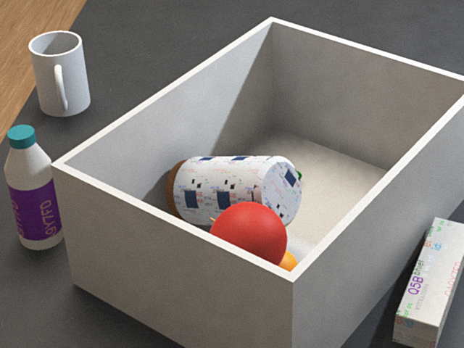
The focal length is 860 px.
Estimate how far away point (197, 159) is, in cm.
102.8
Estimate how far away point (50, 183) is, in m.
1.00
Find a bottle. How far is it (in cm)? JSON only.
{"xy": [32, 191], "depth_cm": 98.5}
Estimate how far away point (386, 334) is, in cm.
91.6
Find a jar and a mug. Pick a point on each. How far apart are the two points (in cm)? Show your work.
Jar: at (230, 185), depth ≈ 95.7 cm
Mug: at (60, 73), depth ≈ 120.5 cm
Offset across the image ≈ 28.4 cm
Depth offset = 120.5 - 95.7 = 24.8 cm
Total distance = sqrt(offset across the image^2 + depth offset^2) = sqrt(28.4^2 + 24.8^2) = 37.7 cm
